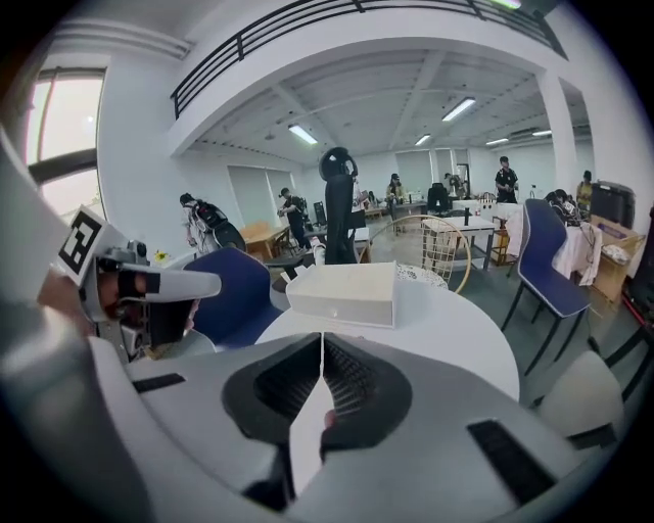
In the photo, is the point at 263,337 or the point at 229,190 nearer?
the point at 263,337

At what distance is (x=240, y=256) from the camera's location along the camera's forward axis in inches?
28.33

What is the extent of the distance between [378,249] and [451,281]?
1.715 meters

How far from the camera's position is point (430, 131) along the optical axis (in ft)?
10.653

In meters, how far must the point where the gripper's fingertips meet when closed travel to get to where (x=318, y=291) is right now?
0.227

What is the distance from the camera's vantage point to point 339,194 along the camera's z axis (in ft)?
2.224

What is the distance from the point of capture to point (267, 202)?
4272 millimetres

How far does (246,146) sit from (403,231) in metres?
4.394

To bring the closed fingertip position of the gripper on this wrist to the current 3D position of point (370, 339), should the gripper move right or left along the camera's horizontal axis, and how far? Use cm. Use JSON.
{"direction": "right", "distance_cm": 9.2}

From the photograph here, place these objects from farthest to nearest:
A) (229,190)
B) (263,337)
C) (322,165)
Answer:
(229,190) → (322,165) → (263,337)

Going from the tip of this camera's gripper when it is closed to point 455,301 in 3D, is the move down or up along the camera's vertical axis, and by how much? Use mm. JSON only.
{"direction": "down", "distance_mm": 43}

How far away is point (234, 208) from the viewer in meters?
3.063

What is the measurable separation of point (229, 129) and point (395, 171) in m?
5.267

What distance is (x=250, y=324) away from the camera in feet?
2.342

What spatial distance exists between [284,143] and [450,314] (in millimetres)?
4615

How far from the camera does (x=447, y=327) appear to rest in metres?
0.234

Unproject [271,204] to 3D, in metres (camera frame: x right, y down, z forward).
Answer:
(-1.652, -1.675, 4.460)

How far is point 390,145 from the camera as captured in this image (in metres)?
4.412

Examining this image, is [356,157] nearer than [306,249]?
No

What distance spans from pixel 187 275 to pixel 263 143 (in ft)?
14.370

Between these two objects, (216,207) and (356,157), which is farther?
(356,157)

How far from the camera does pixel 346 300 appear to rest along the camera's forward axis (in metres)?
0.287

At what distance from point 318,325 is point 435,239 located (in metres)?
1.473

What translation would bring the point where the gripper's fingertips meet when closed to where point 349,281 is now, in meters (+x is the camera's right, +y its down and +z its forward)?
(0.062, -0.004, 0.230)

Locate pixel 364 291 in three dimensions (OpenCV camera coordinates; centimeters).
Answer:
(7.5, 6.2, 28.8)

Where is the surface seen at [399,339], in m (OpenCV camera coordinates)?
(0.134, 0.146, 0.248)

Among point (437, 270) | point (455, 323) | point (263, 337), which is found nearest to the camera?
point (455, 323)
